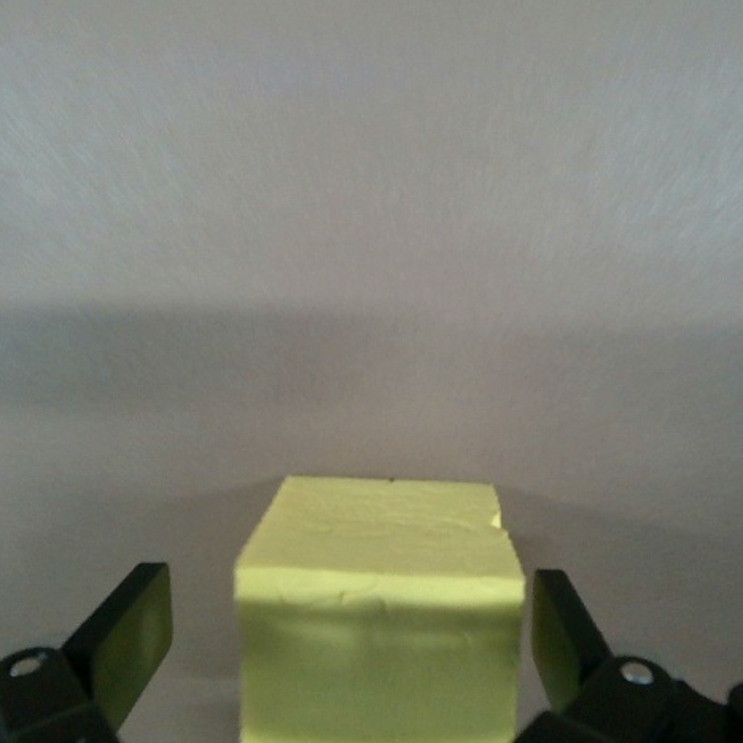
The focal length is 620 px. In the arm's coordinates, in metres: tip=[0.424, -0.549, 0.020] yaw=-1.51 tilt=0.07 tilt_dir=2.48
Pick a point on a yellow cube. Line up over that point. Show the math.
Yellow cube: at (381, 610)
Going straight down, the gripper lands at: (352, 601)
Offset right in the image ≈ 0.010 m
Offset up in the image ≈ 0.014 m
Image right, in the arm's axes = (cos(yaw), sin(yaw)) = (cos(-1.51), sin(-1.51)) = (0.061, -0.998)
Image up, in the arm's axes = (-sin(yaw), cos(yaw)) = (0.998, 0.061)
Move = offset right · image right + offset up · image up = 0.010 · (0.061, -0.998) + 0.014 · (0.998, 0.061) = (0.015, -0.009) m
New position = tip + move = (0.424, -0.549) + (0.015, -0.009) = (0.439, -0.558) m
Distance to move = √(0.015² + (-0.009)²) = 0.017 m
Lined up before the move (within 0.02 m)? 0.017 < 0.02, so yes
